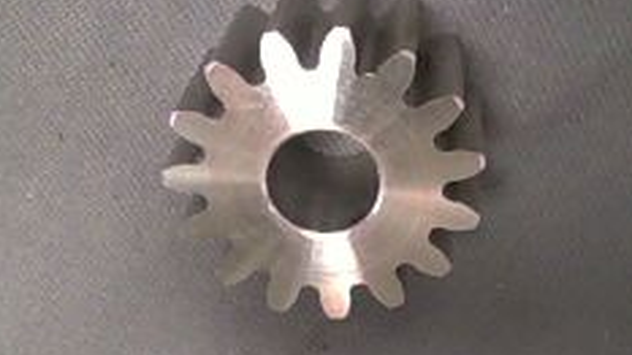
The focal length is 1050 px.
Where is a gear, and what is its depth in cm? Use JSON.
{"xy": [332, 117], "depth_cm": 13.1}
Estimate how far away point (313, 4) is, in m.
0.149
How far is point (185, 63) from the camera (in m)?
0.154
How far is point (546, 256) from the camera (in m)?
0.167
